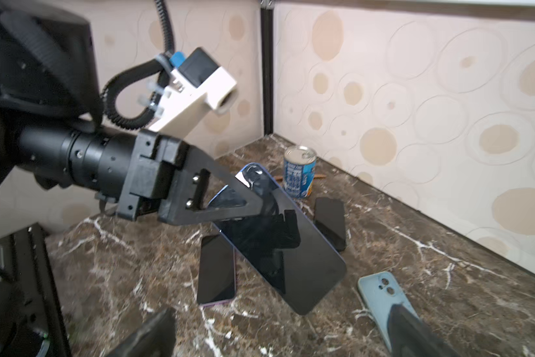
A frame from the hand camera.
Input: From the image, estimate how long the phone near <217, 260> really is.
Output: Around 140 mm long.
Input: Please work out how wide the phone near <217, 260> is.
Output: roughly 72 mm
